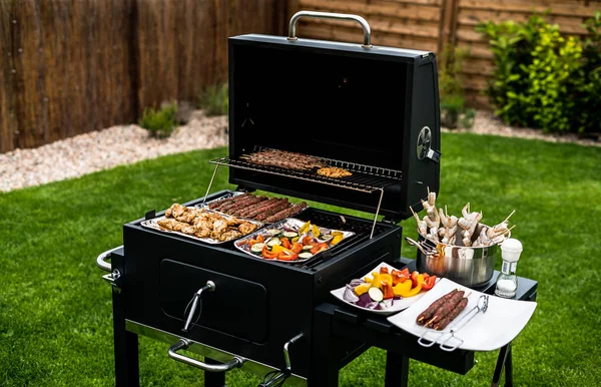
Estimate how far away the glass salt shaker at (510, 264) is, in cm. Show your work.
Edge pixels: (512, 237), (504, 297)
True size ≈ 20.0 cm
Apparent size = √((512 − 504)² + (297 − 237)²) = 61 px
Focal length ≈ 800 px
Depth = focal length × true size / apparent size = 800 × 20.0 / 61 = 262.3 cm
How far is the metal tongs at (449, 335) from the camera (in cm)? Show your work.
Edge pixels: (418, 343), (488, 297)
True size ≈ 24.1 cm
Apparent size = √((488 − 418)² + (343 − 297)²) = 84 px
Depth = focal length × true size / apparent size = 800 × 24.1 / 84 = 229.5 cm
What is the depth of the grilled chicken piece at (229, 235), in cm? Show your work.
Edge pixels: (217, 239), (239, 232)
True size ≈ 8.2 cm
Apparent size = √((239 − 217)² + (239 − 232)²) = 23 px
Depth = focal length × true size / apparent size = 800 × 8.2 / 23 = 285.2 cm
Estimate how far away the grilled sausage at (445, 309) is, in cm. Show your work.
Edge pixels: (427, 327), (464, 290)
True size ≈ 15.5 cm
Apparent size = √((464 − 427)² + (327 − 290)²) = 52 px
Depth = focal length × true size / apparent size = 800 × 15.5 / 52 = 238.5 cm
